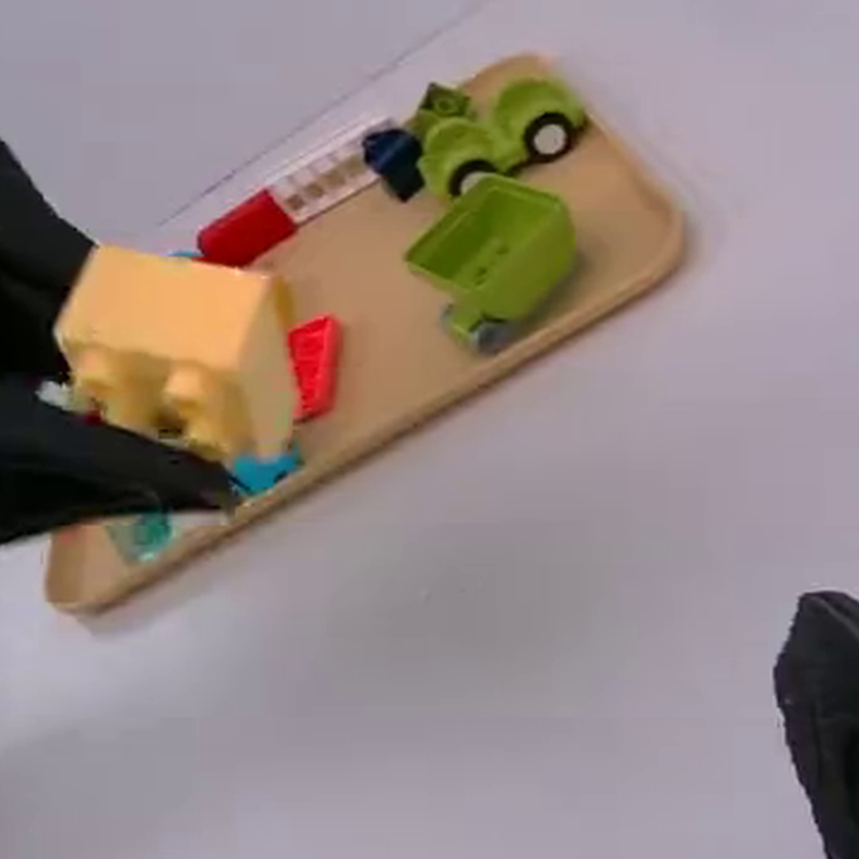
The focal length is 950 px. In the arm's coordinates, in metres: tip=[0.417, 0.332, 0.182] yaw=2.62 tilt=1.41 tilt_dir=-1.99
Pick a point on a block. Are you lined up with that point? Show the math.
Block: at (171, 344)
Going straight down, the gripper lands: below the picture
Error right in the picture ≈ -0.039 m
Error up in the picture ≈ 0.073 m
Picture right, in the arm's axes = (cos(yaw), sin(yaw)) = (cos(2.62), sin(2.62)) = (-0.867, 0.498)
Picture up, in the arm's axes = (-sin(yaw), cos(yaw)) = (-0.498, -0.867)
Move = error right * picture right + error up * picture up = -0.039 * (-0.867, 0.498) + 0.073 * (-0.498, -0.867) = (-0.003, -0.083) m
Goal = tip + move = (0.417, 0.332) + (-0.003, -0.083) = (0.414, 0.249) m
Distance to move = sqrt((-0.003)^2 + (-0.083)^2) = 0.083 m
Lined up (within 0.02 m)? 0.083 >= 0.02, so no
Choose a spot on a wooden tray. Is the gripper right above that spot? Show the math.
Wooden tray: at (406, 373)
Going straight down, the gripper lands: below the picture
Error right in the picture ≈ -0.100 m
Error up in the picture ≈ 0.306 m
Picture right, in the arm's axes = (cos(yaw), sin(yaw)) = (cos(2.62), sin(2.62)) = (-0.867, 0.498)
Picture up, in the arm's axes = (-sin(yaw), cos(yaw)) = (-0.498, -0.867)
Move = error right * picture right + error up * picture up = -0.100 * (-0.867, 0.498) + 0.306 * (-0.498, -0.867) = (-0.066, -0.315) m
Goal = tip + move = (0.417, 0.332) + (-0.066, -0.315) = (0.351, 0.017) m
Distance to move = sqrt((-0.066)^2 + (-0.315)^2) = 0.322 m
Lined up (within 0.02 m)? 0.322 >= 0.02, so no
